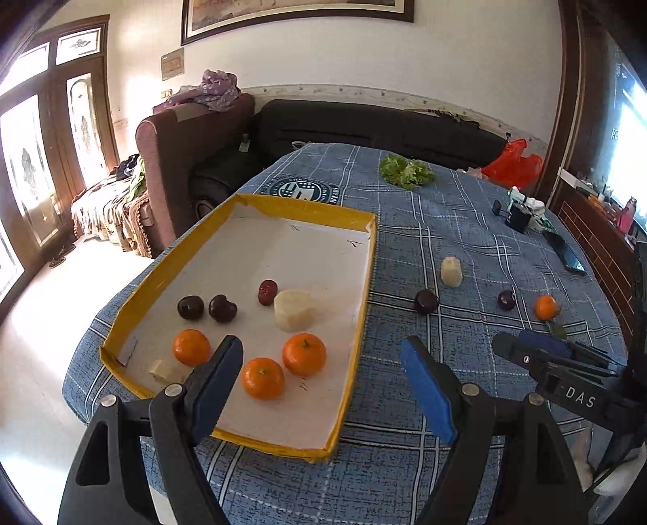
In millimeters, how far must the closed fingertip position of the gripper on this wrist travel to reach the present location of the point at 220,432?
101

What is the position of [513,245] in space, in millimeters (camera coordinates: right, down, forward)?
(382, -52, 386)

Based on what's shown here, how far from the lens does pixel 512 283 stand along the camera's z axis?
31.0cm

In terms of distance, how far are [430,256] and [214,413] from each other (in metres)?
0.350

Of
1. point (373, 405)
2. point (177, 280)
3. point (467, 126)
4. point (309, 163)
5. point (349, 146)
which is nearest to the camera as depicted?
point (373, 405)

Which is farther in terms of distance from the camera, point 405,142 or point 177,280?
point 405,142

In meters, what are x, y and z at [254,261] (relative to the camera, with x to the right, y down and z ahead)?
(-0.089, -0.014, 0.315)

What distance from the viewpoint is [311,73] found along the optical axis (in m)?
1.370

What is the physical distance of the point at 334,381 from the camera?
0.671 ft

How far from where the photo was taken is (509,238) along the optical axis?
39.8 centimetres

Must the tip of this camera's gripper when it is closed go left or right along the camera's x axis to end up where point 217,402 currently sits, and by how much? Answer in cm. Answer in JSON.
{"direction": "left", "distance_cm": 3.8}

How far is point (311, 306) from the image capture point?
9.15 inches

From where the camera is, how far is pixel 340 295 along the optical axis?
11.10 inches

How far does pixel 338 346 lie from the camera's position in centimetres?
23.2

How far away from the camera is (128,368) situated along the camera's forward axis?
0.593ft

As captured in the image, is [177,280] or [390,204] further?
[390,204]

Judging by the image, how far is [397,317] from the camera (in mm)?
265

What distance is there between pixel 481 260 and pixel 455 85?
1.641m

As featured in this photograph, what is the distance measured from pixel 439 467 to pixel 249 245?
1.122 feet

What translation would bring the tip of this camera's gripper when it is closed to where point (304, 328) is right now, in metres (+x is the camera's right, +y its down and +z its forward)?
(-0.017, 0.021, 0.108)

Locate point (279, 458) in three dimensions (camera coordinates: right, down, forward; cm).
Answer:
(-3.3, 14.3, 14.8)

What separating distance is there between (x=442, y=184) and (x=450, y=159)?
0.999 metres

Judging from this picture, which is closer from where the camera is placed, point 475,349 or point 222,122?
point 475,349

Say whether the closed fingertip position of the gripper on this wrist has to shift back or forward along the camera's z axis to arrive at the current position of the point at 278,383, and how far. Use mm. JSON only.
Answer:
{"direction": "forward", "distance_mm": 49}

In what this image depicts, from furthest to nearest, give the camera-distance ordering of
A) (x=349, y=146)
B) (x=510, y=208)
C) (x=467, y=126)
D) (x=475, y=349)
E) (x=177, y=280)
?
1. (x=467, y=126)
2. (x=349, y=146)
3. (x=510, y=208)
4. (x=177, y=280)
5. (x=475, y=349)

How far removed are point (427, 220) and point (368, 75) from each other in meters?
1.540

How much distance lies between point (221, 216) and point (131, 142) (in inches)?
119.23
